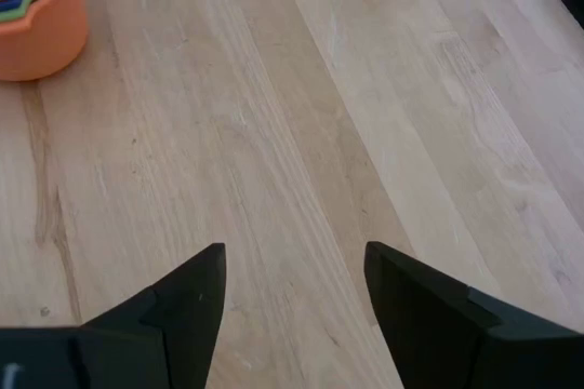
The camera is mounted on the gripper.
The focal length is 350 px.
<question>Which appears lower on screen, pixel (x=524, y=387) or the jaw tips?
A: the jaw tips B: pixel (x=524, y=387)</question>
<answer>B</answer>
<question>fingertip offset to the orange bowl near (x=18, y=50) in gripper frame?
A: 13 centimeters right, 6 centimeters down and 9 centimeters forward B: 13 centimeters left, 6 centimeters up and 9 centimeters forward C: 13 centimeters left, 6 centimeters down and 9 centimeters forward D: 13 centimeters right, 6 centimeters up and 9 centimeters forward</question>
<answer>B</answer>
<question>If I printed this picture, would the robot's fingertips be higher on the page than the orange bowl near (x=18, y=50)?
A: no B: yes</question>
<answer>A</answer>
